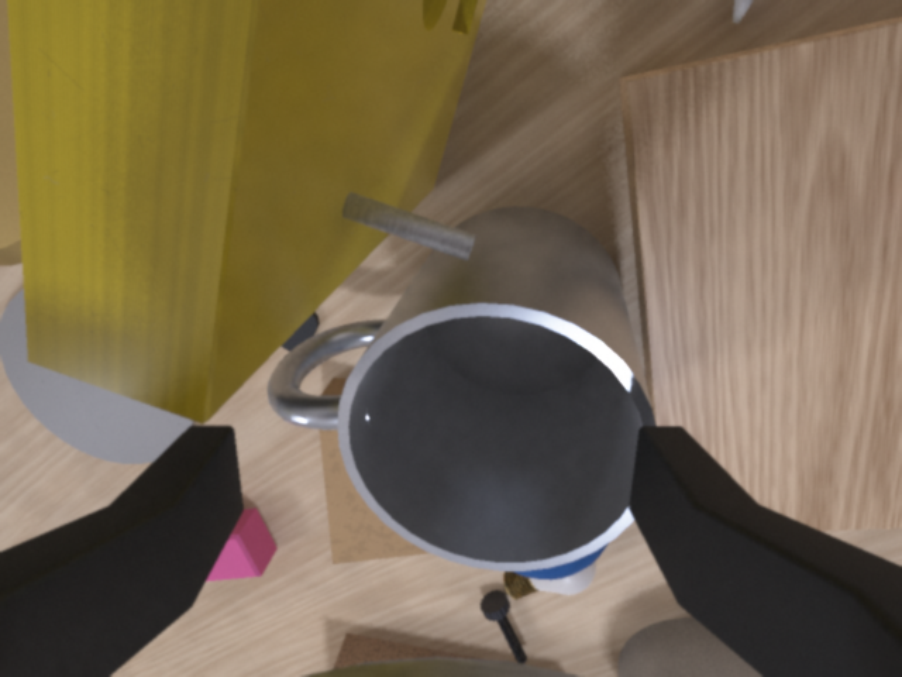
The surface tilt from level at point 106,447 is 0 deg.
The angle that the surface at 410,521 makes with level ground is 90 deg.
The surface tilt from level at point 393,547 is 19 deg.
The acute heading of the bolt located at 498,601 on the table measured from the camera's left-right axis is 67 deg.
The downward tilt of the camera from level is 63 deg.
